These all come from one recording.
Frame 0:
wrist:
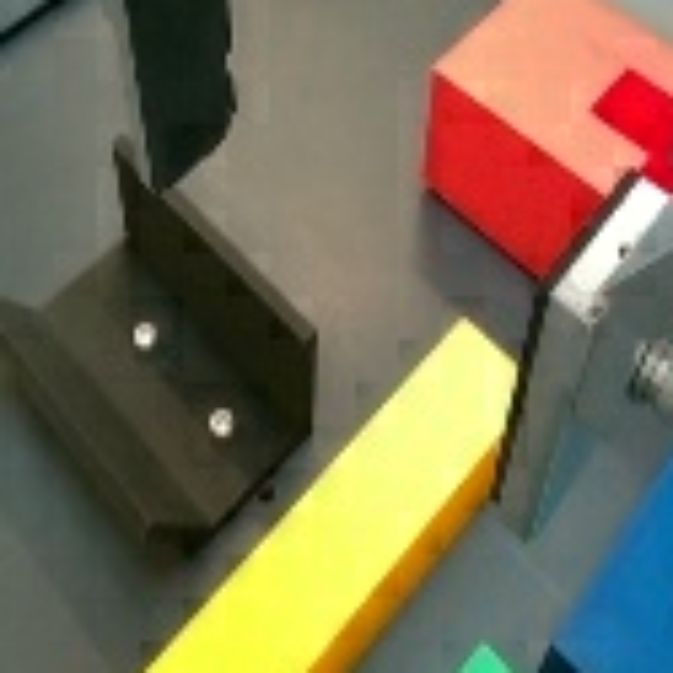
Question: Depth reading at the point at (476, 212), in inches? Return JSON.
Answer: {"answer_in": 16.3}

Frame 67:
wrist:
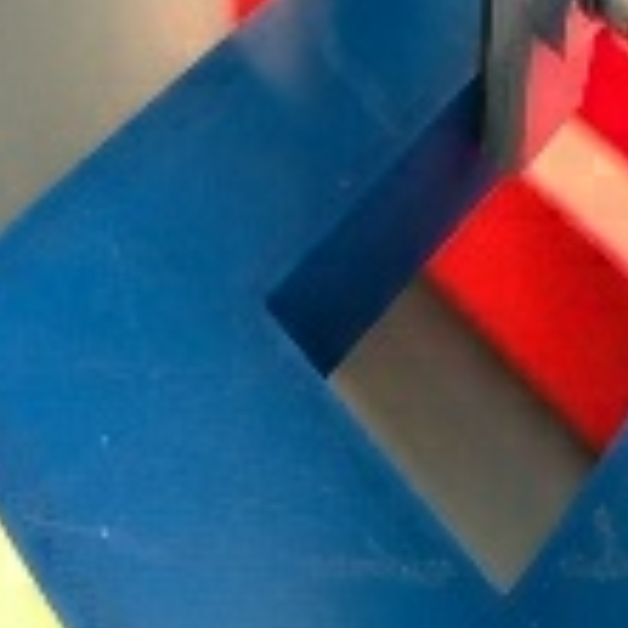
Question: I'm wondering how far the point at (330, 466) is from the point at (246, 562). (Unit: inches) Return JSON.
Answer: {"answer_in": 0.5}

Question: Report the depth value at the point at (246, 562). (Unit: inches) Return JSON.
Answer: {"answer_in": 4.2}

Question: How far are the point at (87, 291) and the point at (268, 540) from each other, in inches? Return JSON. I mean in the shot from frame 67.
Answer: {"answer_in": 1.5}

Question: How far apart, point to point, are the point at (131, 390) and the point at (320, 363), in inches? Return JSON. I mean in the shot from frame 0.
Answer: {"answer_in": 3.3}

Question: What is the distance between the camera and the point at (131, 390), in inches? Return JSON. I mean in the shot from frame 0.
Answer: {"answer_in": 14.0}

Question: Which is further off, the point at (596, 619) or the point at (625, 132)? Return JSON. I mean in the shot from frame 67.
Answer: {"answer": "point at (625, 132)"}

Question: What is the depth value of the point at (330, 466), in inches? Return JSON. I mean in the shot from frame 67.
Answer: {"answer_in": 4.4}

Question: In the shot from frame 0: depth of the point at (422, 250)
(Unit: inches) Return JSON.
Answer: {"answer_in": 16.3}

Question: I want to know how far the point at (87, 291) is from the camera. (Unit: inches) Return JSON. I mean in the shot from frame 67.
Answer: {"answer_in": 4.8}

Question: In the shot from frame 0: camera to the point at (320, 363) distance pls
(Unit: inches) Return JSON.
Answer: {"answer_in": 14.8}

